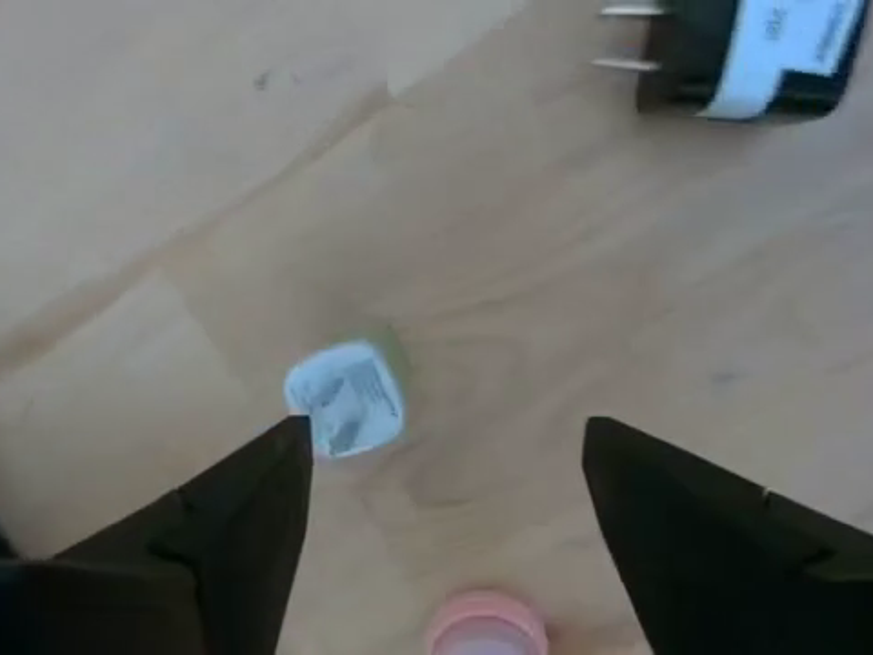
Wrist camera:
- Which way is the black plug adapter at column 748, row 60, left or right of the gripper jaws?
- I'd say right.
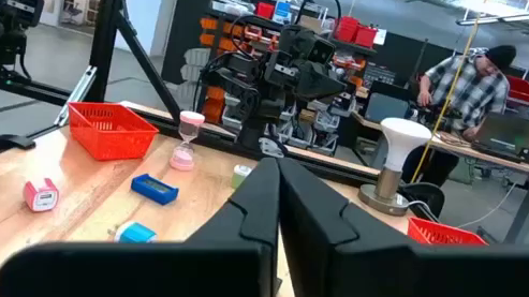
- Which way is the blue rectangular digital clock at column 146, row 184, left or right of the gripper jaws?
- I'd say left.
